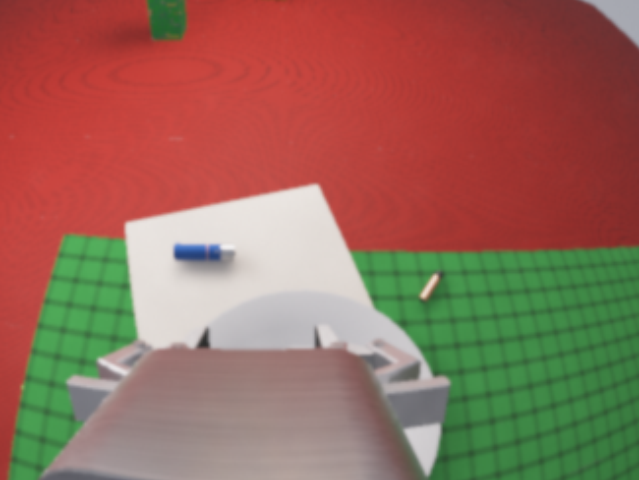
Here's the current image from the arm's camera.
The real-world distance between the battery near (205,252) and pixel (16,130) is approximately 5.0 feet.
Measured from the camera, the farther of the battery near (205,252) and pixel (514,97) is pixel (514,97).
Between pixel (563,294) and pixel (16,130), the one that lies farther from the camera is pixel (16,130).
